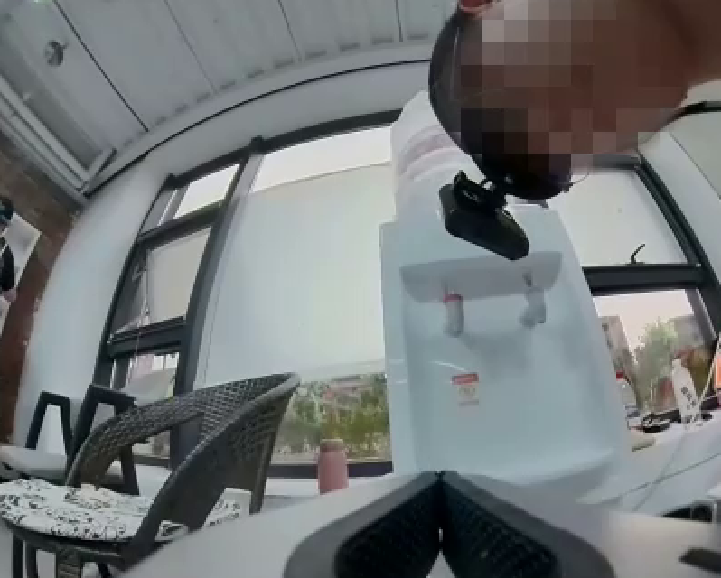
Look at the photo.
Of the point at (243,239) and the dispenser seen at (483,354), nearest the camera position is the dispenser seen at (483,354).
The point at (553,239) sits 34.3 cm from the camera.
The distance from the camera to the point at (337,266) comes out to 127.7 cm.
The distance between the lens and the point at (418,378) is 32.0 cm.
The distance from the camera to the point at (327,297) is 121.1 cm.
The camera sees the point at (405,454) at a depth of 26.4 cm.
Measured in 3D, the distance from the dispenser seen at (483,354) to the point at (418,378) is 9.3 cm.
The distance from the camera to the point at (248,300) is 133.7 cm.
